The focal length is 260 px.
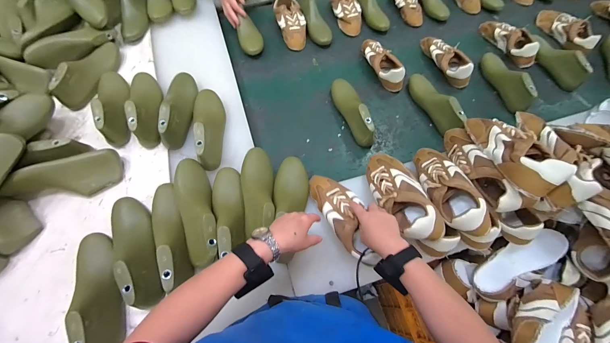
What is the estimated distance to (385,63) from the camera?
2.880 ft

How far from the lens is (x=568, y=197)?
19.38 inches

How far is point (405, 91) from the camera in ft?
2.87

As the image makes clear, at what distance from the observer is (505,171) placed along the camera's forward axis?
0.51 m

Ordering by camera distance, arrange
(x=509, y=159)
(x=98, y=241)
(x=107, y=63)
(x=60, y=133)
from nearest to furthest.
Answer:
1. (x=509, y=159)
2. (x=98, y=241)
3. (x=60, y=133)
4. (x=107, y=63)

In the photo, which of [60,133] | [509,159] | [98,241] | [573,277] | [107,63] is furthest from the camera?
[107,63]

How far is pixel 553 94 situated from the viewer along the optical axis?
0.91m

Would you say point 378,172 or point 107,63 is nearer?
point 378,172

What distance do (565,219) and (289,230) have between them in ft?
2.05

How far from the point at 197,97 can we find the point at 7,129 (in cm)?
43.3

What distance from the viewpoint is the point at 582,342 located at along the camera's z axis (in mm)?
572

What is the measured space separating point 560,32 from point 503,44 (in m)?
0.26

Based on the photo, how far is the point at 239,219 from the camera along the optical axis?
0.57 meters

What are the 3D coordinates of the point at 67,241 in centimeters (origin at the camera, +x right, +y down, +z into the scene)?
(-53.8, 15.8, 59.3)

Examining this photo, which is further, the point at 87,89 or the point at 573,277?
the point at 87,89

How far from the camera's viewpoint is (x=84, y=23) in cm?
87.6

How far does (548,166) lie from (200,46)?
985 millimetres

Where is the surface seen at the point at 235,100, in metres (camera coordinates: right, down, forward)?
(-0.210, -0.212, 0.785)

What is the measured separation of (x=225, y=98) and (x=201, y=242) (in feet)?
1.46

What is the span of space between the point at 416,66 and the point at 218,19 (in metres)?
0.76

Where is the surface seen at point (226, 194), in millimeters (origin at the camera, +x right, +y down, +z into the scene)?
(-185, 54, 617)

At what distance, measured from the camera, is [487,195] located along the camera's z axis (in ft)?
1.89

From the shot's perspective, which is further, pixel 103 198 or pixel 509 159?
pixel 103 198
